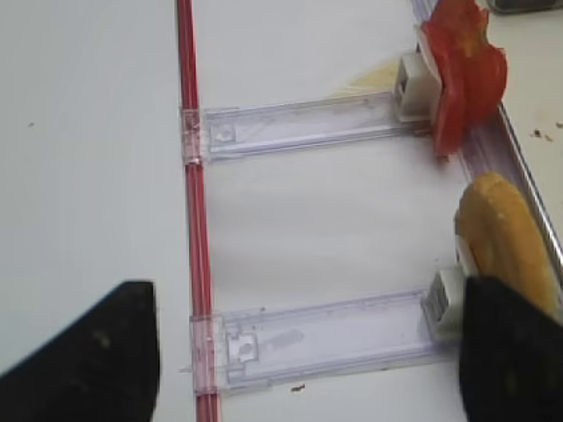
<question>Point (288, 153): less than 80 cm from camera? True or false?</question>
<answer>True.</answer>
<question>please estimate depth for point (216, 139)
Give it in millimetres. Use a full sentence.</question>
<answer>Measured from the camera, point (216, 139) is 377 mm away.</answer>
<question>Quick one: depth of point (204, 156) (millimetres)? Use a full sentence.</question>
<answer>Relative to the camera, point (204, 156) sits at a depth of 371 mm.</answer>
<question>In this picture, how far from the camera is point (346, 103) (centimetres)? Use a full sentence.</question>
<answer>The distance from the camera to point (346, 103) is 39 cm.</answer>
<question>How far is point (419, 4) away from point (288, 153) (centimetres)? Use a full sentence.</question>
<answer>Point (288, 153) lies at a distance from point (419, 4) of about 15 cm.</answer>
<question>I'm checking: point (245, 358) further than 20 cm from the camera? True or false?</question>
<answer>True.</answer>
